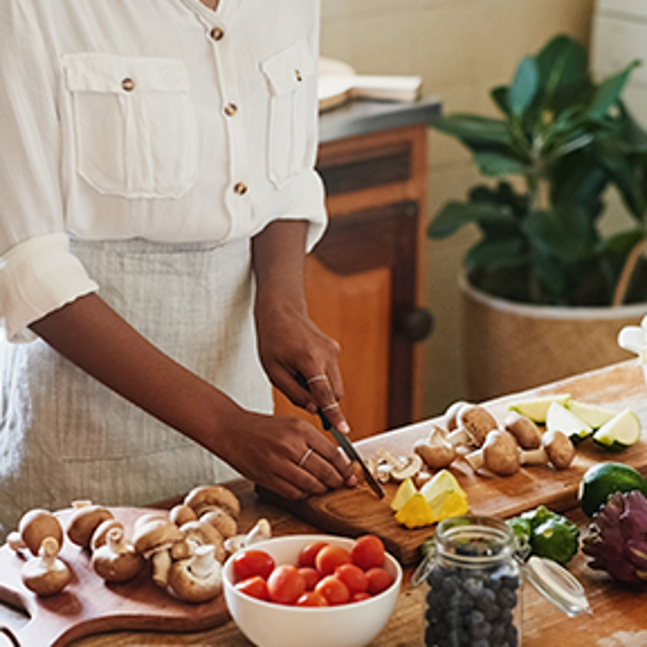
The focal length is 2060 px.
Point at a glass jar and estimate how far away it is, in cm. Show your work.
Location: (484, 589)
Edge pixels: (414, 582), (580, 587)
Size in the image = √((580 − 414)² + (587 − 582)²) = 166 px
Actual size ≈ 14.4 cm
Distance from the camera = focal length × actual size / size in the image = 2060 × 14.4 / 166 = 178.7 cm
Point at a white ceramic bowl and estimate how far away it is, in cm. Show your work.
Location: (311, 621)
Edge pixels: (228, 605), (389, 618)
Size in the image = √((389 − 228)² + (618 − 605)²) = 162 px
Actual size ≈ 13.9 cm
Distance from the camera = focal length × actual size / size in the image = 2060 × 13.9 / 162 = 176.8 cm
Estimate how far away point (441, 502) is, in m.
2.007
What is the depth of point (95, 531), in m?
1.937
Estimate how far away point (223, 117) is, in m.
2.242
